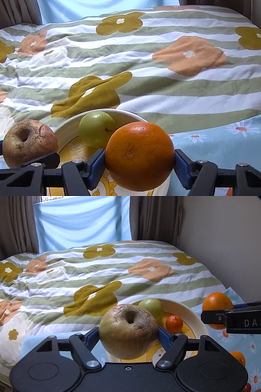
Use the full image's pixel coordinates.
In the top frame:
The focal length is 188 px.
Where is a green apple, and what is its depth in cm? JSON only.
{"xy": [95, 128], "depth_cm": 25.8}
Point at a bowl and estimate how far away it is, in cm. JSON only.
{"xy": [67, 127], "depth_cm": 29.2}
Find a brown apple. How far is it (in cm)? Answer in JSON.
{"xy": [29, 143], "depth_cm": 17.5}
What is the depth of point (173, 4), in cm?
131.2
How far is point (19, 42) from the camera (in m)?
1.07
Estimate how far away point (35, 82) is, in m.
0.78
